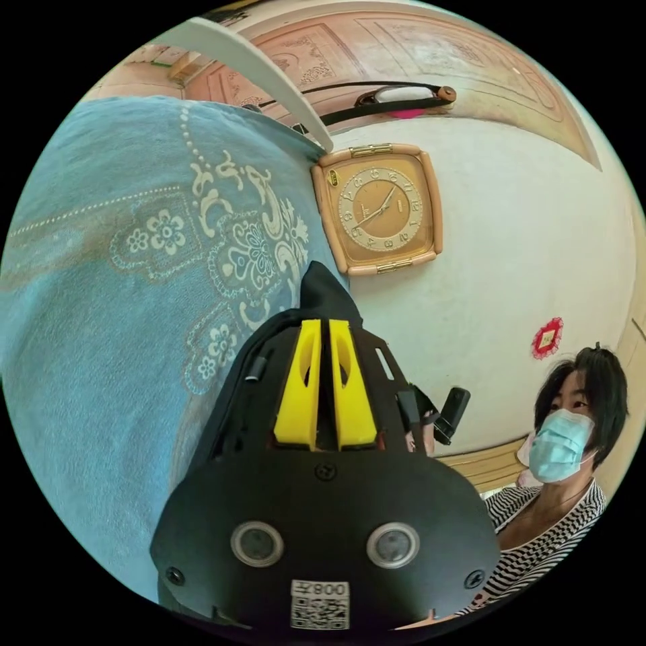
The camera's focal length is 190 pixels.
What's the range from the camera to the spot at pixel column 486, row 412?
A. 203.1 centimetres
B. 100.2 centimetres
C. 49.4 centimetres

B

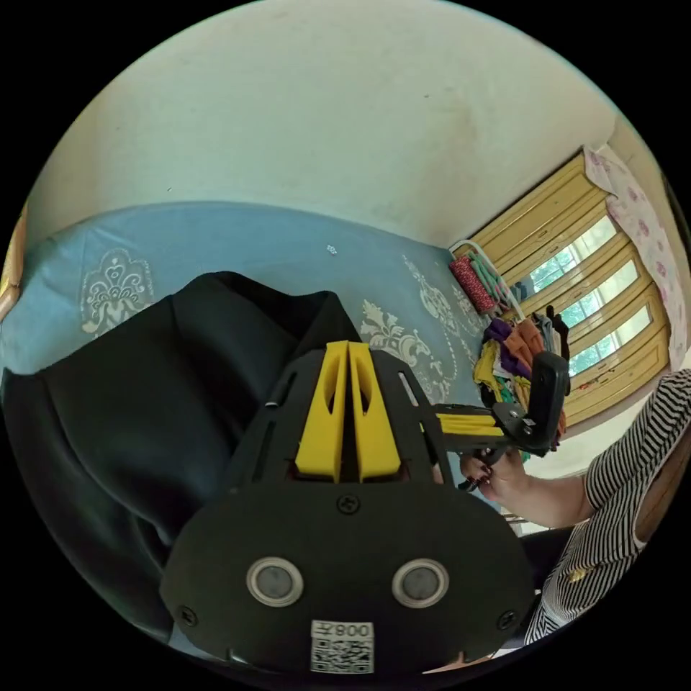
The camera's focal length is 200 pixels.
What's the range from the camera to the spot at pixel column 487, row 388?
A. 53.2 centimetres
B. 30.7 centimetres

A

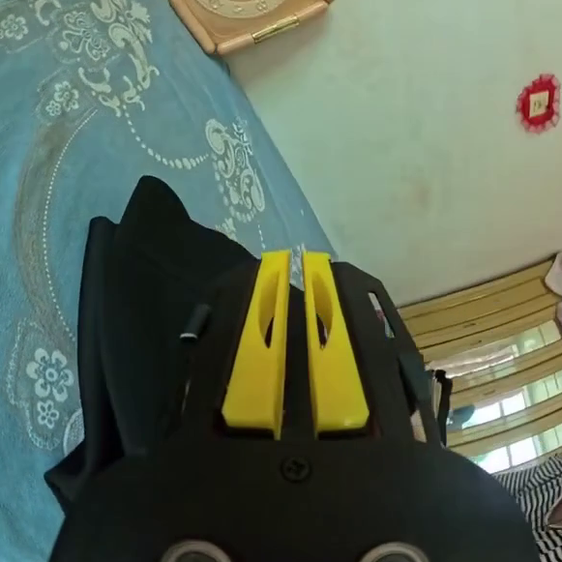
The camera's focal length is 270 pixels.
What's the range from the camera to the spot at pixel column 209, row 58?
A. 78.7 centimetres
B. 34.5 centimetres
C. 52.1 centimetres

C

